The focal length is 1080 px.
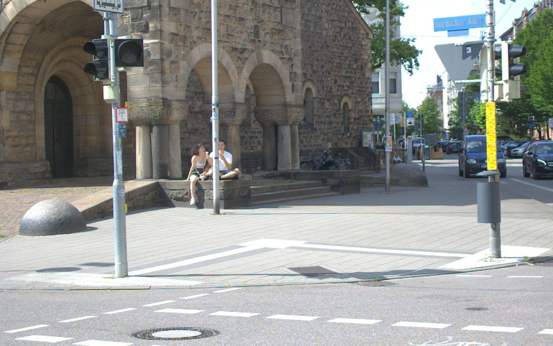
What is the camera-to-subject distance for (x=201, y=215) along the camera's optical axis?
72.9ft

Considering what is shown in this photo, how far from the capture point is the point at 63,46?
30124 mm

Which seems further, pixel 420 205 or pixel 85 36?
pixel 85 36

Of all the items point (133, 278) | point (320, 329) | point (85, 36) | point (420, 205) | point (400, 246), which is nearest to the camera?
point (320, 329)

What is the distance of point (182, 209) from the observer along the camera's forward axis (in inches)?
936

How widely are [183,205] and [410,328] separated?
15468mm

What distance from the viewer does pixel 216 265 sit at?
50.4 feet

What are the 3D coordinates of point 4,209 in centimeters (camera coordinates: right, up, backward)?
(-604, -81, -2410)

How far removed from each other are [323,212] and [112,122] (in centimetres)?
1154

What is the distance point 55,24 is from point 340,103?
21.3m

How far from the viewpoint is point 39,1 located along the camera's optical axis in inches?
1071

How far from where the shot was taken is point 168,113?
2538 cm

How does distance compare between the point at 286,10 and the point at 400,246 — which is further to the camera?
the point at 286,10

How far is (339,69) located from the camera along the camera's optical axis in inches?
1911

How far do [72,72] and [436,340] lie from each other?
2414 cm

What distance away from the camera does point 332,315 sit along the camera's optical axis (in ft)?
34.6

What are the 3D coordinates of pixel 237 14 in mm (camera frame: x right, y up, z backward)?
(-1008, 4005, -27653)

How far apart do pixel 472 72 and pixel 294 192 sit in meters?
11.2

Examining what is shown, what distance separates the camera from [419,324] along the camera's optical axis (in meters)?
9.90

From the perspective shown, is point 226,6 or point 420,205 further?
point 420,205

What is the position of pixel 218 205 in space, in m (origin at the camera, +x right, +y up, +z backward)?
(-1.32, -0.74, -24.55)

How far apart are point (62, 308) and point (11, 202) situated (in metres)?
14.1

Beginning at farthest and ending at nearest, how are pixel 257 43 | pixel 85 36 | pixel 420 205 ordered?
1. pixel 85 36
2. pixel 257 43
3. pixel 420 205
